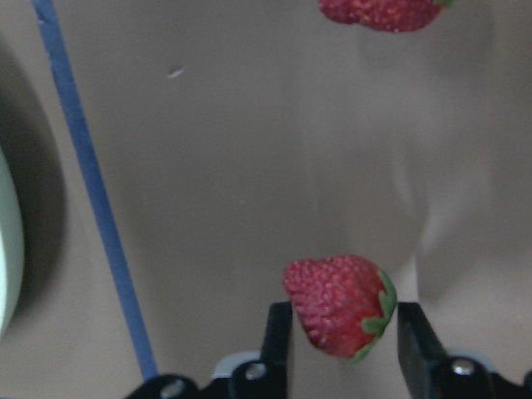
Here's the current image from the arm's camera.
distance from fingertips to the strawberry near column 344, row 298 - 2.7 cm
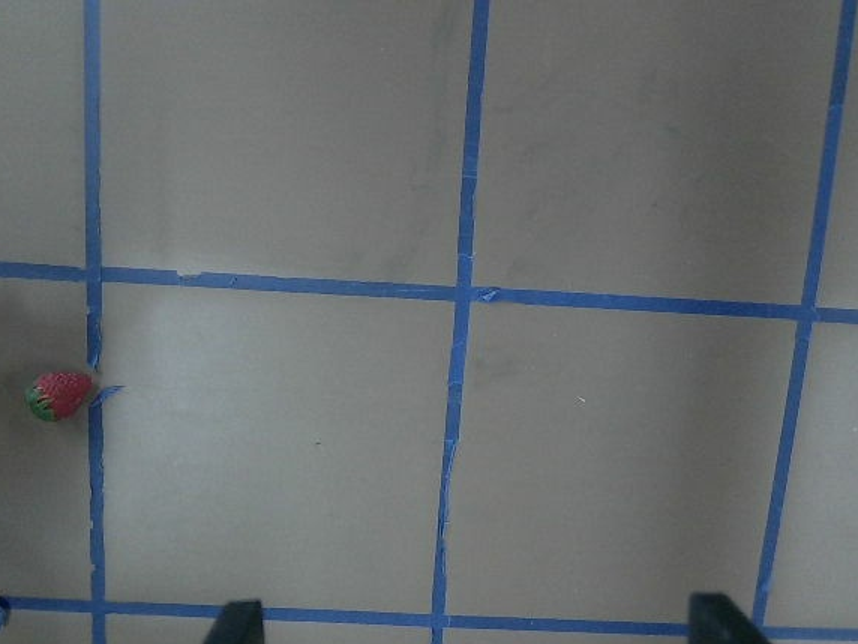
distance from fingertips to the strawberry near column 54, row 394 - 37.5 cm
